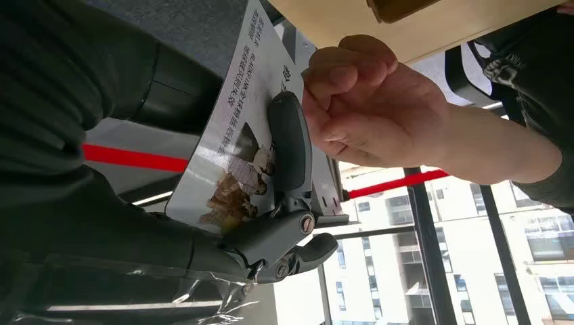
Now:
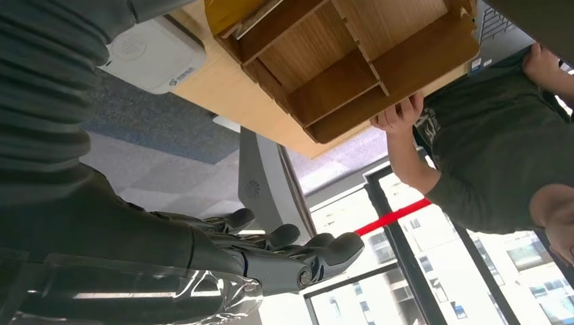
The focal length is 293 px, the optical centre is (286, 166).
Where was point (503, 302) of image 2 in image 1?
[514, 285]
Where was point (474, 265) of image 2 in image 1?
[494, 244]
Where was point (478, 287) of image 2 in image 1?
[488, 267]
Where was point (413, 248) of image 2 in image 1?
[433, 217]
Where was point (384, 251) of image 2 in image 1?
[400, 215]
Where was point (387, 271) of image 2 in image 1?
[399, 232]
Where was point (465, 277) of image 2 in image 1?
[478, 255]
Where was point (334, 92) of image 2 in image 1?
out of view
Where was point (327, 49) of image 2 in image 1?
out of view
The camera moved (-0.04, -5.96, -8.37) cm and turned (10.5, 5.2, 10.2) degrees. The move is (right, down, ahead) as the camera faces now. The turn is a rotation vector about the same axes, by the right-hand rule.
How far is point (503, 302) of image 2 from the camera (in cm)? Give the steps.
Match in image 1: (514, 285)
Lens distortion: small
Without the rotation = (514, 285) rotated by (-10.5, -5.2, -10.2) degrees = (512, 299)
Parallax in x = 512 - 503 = 9 px, too small to triangulate
Depth ≈ 289.8 cm
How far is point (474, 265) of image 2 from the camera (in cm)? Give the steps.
Match in image 1: (494, 244)
Lens distortion: small
Without the rotation = (494, 244) rotated by (-10.5, -5.2, -10.2) degrees = (481, 261)
Parallax in x = 481 - 474 = 7 px, too small to triangulate
Depth ≈ 309.5 cm
